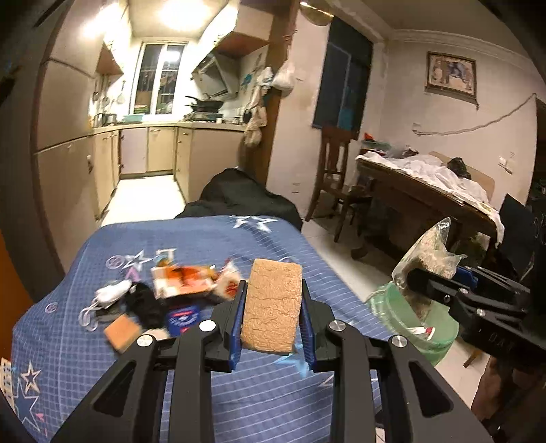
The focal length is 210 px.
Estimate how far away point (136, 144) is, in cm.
238.7
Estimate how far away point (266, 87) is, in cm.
130.7
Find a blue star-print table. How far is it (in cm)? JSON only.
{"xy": [266, 402], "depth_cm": 20.3}
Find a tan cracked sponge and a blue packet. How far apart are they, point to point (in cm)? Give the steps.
Tan cracked sponge: at (271, 303), depth ≈ 9.8 cm
Blue packet: at (184, 319), depth ≈ 26.3 cm
Difference in the image plane ≈ 15.3 cm
Depth difference = 26.3 − 9.8 = 16.5 cm
Straight-line distance = √(difference in the image plane² + depth difference²) = √(15.3² + 16.5²) = 22.5 cm
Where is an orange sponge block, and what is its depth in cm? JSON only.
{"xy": [120, 332], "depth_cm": 21.1}
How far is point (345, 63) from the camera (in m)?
1.495
